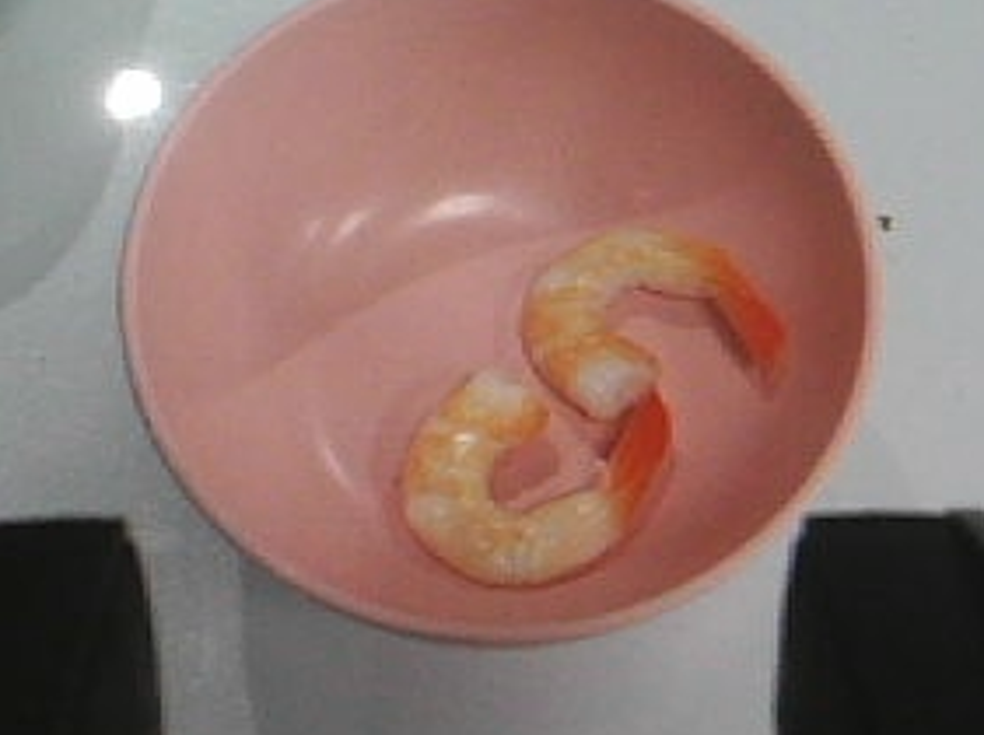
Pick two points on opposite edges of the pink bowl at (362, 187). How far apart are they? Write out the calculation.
True span ≈ 13.1 cm
Opposite edges: (132, 238), (867, 360)
Span in the image = √((867 − 132)² + (360 − 238)²) = 745 px
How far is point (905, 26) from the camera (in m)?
0.399
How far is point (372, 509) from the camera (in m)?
0.334
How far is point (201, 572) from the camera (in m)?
0.342
